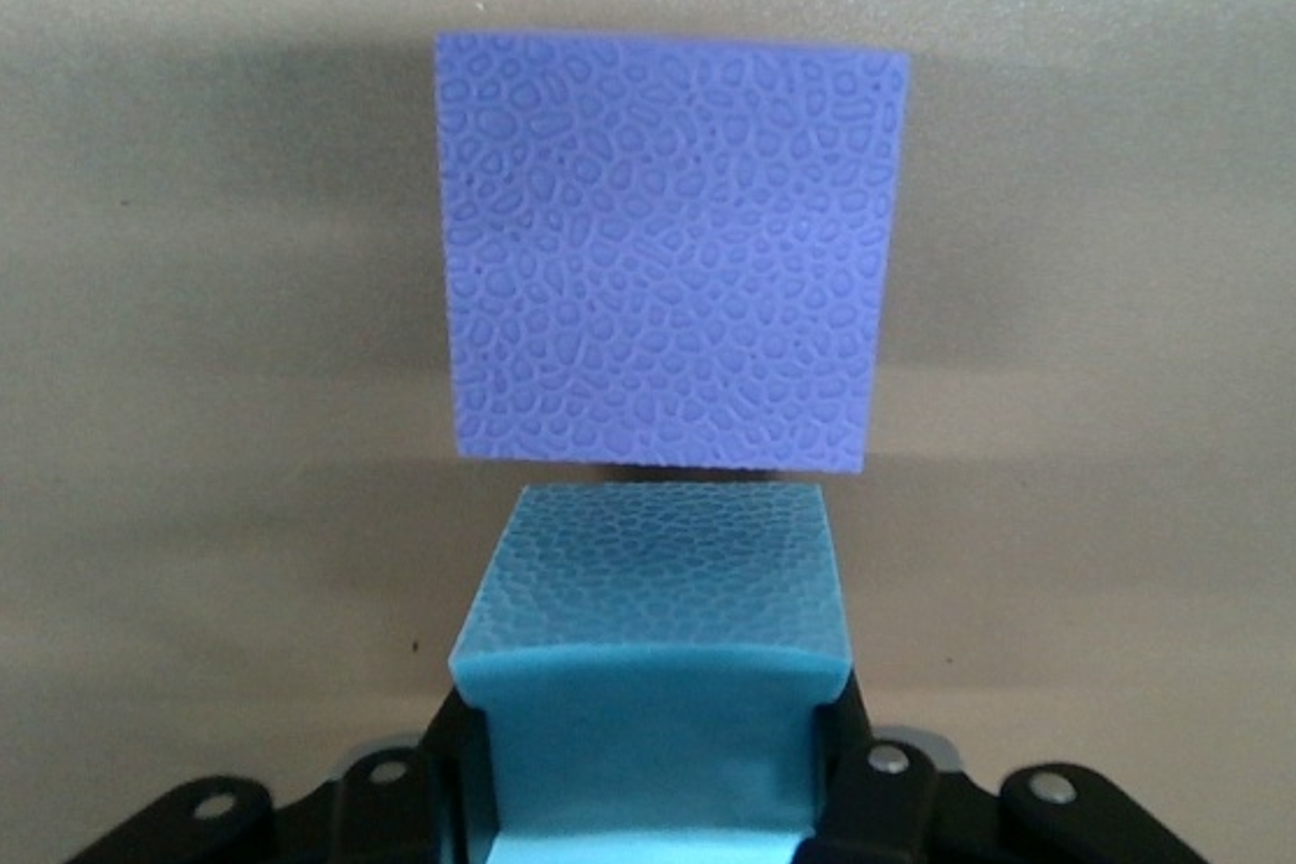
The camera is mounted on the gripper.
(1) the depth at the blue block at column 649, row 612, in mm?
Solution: That's 140 millimetres.
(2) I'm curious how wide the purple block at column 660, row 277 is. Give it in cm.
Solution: 5.8 centimetres wide.
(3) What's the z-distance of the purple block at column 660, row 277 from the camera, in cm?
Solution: It's 11.9 centimetres away.
